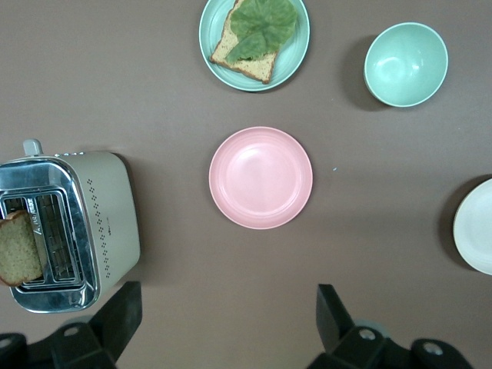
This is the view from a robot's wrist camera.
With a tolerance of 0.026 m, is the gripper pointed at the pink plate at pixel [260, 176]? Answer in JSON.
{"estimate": false}
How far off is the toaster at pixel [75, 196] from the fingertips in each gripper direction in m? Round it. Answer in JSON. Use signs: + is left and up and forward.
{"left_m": 0.25, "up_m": 0.02, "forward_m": 0.28}
